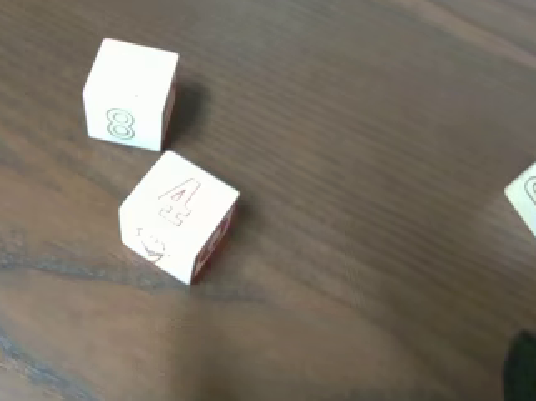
- Move the end effector until it points at the white block at (129, 92) — how far in each direction, sideways and vertical (m)? Answer in JSON. Positive means right and down.
- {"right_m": -0.038, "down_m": -0.018}
- How much approach distance remains between the fingertips and the white block at (129, 92) (m)? Answer in JSON.
- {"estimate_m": 0.119}
